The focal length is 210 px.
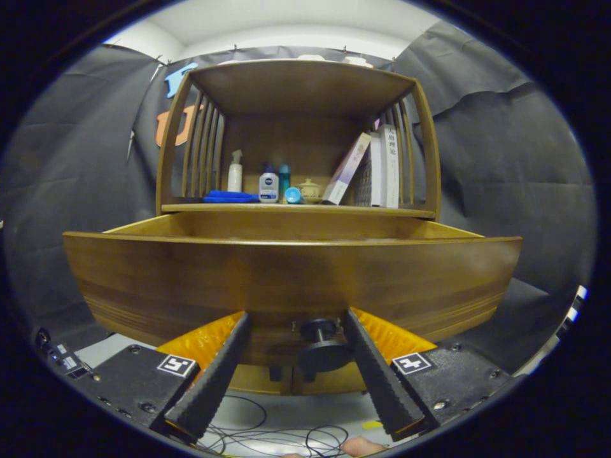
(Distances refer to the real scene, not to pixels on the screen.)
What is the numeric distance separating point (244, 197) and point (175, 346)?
1.571ft

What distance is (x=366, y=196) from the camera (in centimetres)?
55.3

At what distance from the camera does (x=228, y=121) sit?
0.602m

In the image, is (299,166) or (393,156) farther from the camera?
(299,166)

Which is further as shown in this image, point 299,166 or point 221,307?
point 299,166

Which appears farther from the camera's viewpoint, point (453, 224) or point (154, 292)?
point (453, 224)

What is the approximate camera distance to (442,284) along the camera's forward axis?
0.500 ft

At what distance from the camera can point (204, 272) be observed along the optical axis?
0.131 m

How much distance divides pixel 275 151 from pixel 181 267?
0.612 metres

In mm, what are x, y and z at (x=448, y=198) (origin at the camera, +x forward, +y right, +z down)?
(803, 695, -170)

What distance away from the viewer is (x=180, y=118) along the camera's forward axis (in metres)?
0.308

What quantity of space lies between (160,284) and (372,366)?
16.4cm

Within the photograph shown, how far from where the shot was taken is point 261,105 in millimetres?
531

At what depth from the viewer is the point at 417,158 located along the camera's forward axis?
945 mm

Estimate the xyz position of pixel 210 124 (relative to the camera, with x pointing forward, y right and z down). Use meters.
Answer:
(0.484, -0.276, -0.360)

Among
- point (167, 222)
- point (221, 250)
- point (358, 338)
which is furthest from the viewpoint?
point (167, 222)

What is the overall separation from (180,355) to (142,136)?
1355 mm

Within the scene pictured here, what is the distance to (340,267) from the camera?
138mm

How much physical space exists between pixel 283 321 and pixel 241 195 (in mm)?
442

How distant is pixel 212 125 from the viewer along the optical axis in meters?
0.506

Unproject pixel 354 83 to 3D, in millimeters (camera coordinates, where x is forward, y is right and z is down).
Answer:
(382, 133, -430)

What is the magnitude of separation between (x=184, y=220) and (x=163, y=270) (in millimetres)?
271

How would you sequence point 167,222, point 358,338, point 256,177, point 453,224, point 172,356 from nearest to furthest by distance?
point 172,356 < point 358,338 < point 167,222 < point 256,177 < point 453,224
